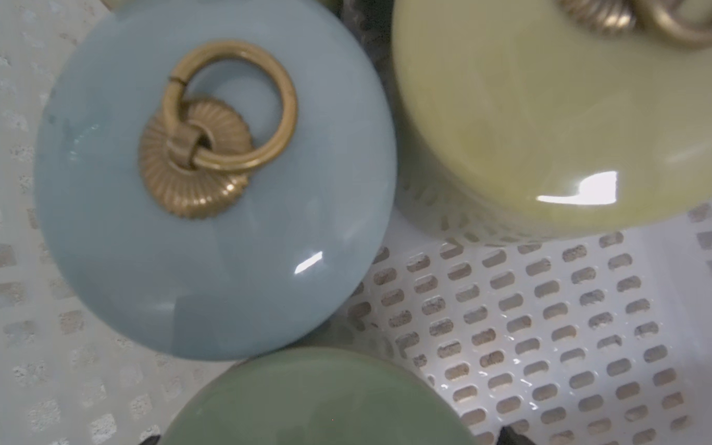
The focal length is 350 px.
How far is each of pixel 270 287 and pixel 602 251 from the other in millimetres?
147

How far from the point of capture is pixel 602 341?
150 millimetres

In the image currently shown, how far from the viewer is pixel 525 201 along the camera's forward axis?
6.6cm

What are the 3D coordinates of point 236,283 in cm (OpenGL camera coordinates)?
(-2.3, -1.1, -6.6)

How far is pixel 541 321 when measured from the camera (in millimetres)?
151

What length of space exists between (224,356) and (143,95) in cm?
5.2

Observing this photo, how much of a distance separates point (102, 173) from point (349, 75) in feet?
0.171

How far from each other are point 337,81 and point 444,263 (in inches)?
4.10

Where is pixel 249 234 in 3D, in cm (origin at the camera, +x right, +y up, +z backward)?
(-2.1, -0.2, -6.6)

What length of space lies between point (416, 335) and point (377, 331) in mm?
17

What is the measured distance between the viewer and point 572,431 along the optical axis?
0.147 meters

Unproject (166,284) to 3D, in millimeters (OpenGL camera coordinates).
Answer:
(-37, -12, -67)

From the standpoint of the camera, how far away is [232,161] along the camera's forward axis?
6.1cm

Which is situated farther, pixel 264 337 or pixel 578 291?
pixel 578 291

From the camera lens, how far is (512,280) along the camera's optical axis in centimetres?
15.3

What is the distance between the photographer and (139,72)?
7.0 cm

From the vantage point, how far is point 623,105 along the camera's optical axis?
6.4 cm

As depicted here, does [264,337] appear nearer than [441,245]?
Yes

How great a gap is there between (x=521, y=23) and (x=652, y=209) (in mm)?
38

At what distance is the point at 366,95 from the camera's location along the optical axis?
6.8 cm

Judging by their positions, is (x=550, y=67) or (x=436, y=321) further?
(x=436, y=321)
